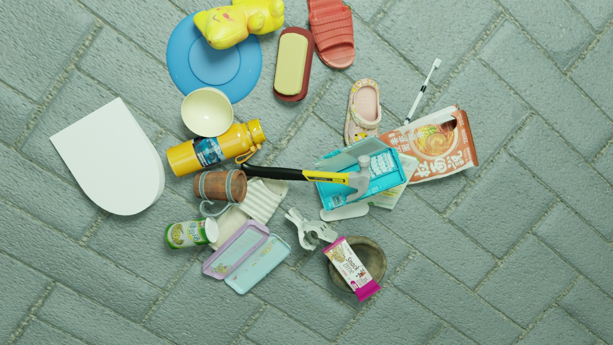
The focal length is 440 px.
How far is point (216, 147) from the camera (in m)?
1.038
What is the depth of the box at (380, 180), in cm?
108.4
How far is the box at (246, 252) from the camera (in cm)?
116.1
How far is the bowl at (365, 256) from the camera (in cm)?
121.4
